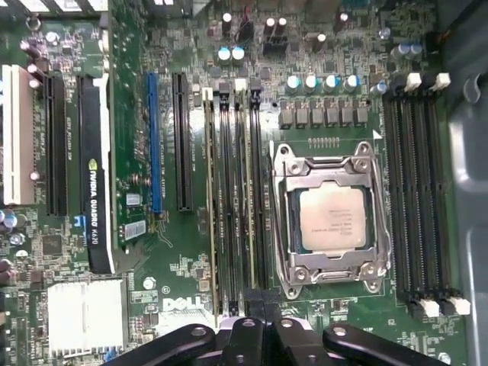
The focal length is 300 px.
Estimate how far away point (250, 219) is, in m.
0.200
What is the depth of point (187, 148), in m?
0.200
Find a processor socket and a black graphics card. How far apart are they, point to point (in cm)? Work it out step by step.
Processor socket: at (329, 216), depth ~ 19.7 cm
Black graphics card: at (95, 184), depth ~ 12.9 cm
Gap in the image plane ~ 12.2 cm
Depth gap = 19.7 - 12.9 = 6.8 cm
Total distance = sqrt(gap in the image plane**2 + depth gap**2) = sqrt(12.2**2 + 6.8**2) = 14.0 cm
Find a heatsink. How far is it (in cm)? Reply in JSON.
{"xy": [85, 313], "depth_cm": 18.2}
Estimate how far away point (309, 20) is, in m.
0.209
